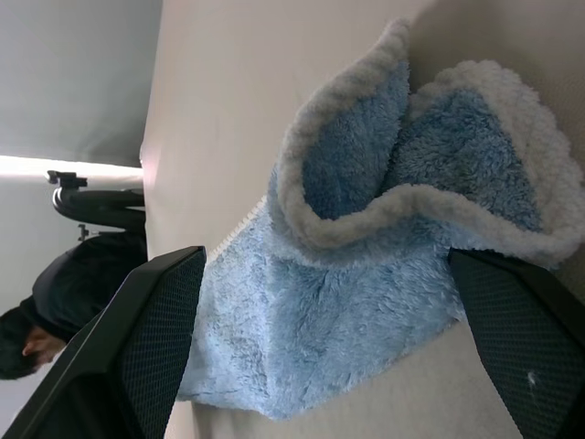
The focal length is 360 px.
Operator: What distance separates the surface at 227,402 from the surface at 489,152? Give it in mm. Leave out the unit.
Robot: 222
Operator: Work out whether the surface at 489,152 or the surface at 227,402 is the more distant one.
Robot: surface at 227,402
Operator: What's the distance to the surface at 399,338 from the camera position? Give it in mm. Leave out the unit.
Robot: 110
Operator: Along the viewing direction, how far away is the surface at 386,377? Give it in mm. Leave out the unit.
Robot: 121
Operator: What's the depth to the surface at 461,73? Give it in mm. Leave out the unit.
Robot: 92
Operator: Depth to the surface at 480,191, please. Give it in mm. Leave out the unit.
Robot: 85
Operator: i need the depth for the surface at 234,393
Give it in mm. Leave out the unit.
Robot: 215
